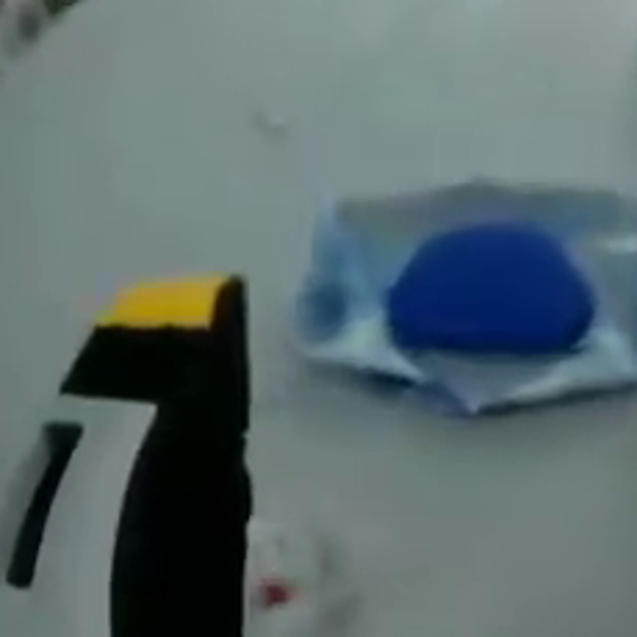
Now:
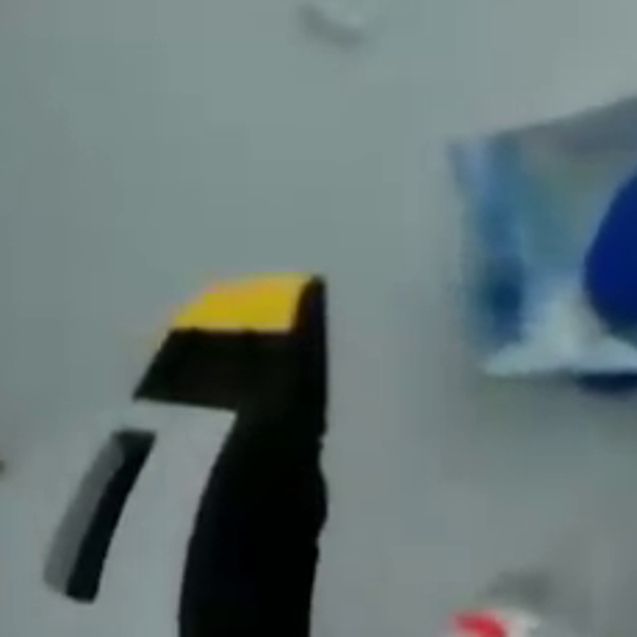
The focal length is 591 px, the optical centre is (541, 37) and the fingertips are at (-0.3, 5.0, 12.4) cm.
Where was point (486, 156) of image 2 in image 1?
[333, 216]
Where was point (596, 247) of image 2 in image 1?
[396, 289]
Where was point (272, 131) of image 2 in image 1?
[209, 192]
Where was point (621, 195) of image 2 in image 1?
[419, 254]
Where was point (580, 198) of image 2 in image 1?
[389, 253]
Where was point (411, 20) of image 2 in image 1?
[319, 123]
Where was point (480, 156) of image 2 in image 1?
[330, 216]
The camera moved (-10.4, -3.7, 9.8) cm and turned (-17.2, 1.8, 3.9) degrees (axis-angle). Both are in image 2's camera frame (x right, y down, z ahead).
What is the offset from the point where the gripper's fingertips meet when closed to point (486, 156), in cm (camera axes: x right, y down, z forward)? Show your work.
Same point in image 1: (333, 216)
Lens distortion: too large to triangulate
Estimated depth ≈ 23.5 cm
Right of the camera = (x − centre x) × depth ÷ focal length = (486 − 541) × 23.5 ÷ 591 = -2.2 cm
Down from the camera = (y − centre y) × depth ÷ focal length = (156 − 37) × 23.5 ÷ 591 = 4.7 cm
Offset = (right, down, depth) − fingertips = (-2.2, 4.7, 23.5) − (-0.3, 5.0, 12.4) = (-1.9, -0.3, 11.1) cm
Between the fingers? no
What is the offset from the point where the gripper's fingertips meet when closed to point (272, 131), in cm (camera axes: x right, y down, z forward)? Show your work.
Same point in image 1: (209, 192)
Lens distortion: too large to triangulate
Estimated depth ≈ 29.6 cm
Right of the camera ≈ -14.7 cm
Down from the camera ≈ 5.1 cm
Offset = (right, down, depth) − fingertips = (-14.7, 5.1, 29.6) − (-0.3, 5.0, 12.4) = (-14.4, 0.1, 17.2) cm
Between the fingers? no
